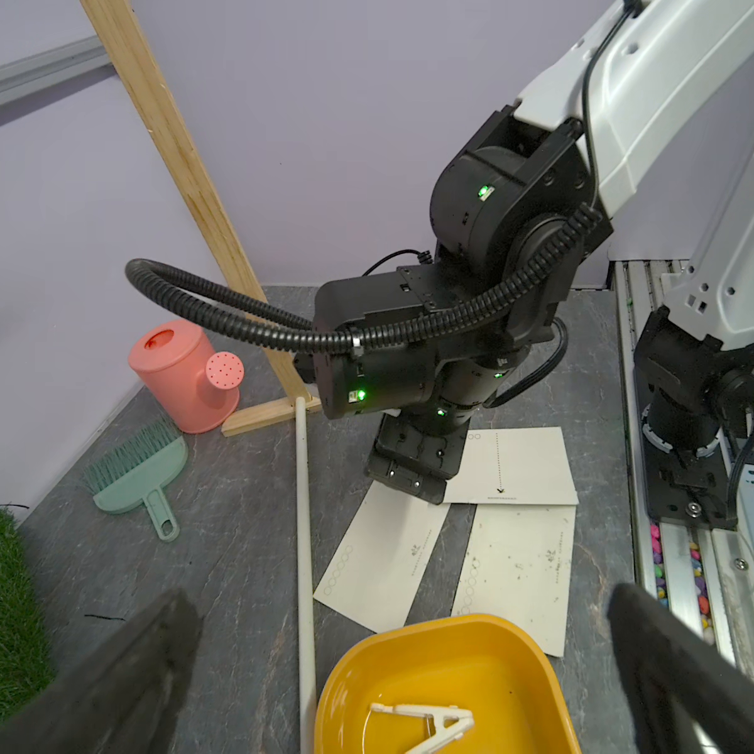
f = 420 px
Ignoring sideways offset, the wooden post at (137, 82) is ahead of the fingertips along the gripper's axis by 30.8 cm.
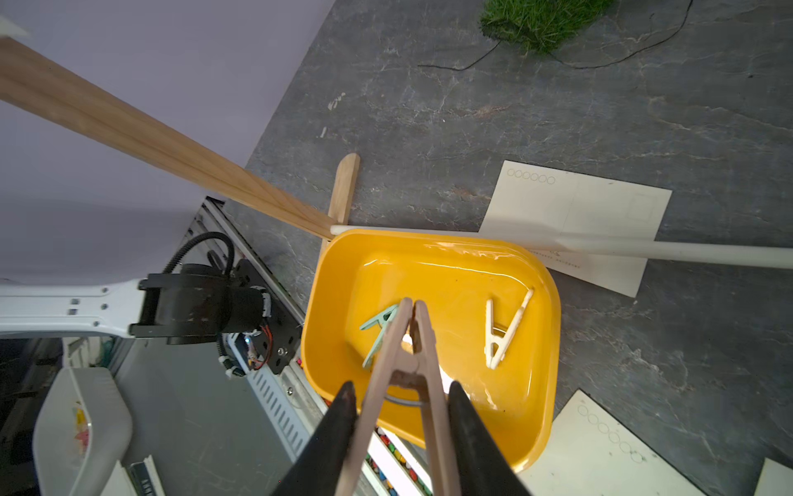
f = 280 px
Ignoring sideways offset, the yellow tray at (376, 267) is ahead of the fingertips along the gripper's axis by 23.8 cm.
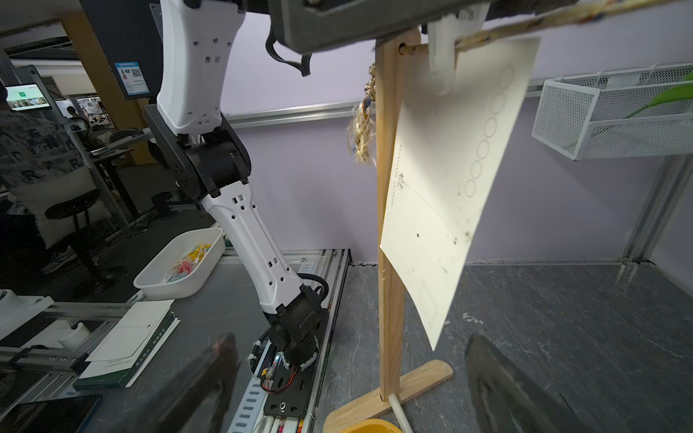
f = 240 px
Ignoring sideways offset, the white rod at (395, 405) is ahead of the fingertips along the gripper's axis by 14.1 cm.
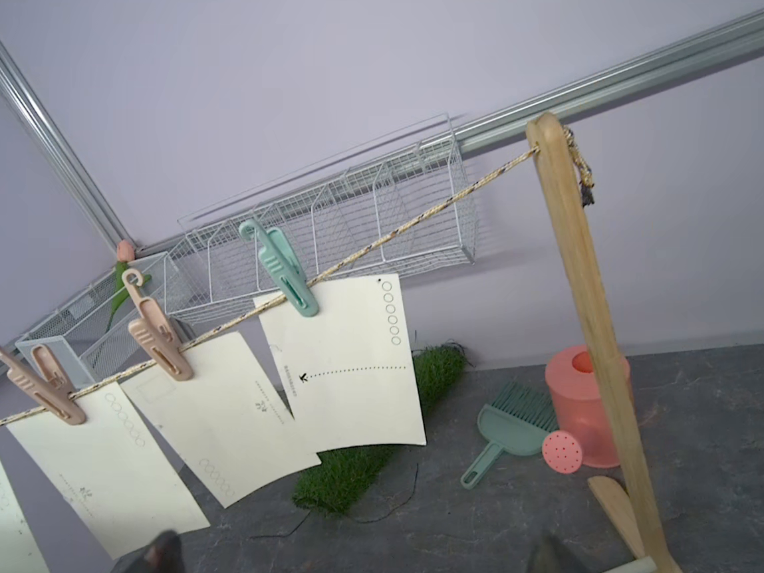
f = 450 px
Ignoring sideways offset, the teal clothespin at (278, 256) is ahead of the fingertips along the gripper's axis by 19.3 cm.
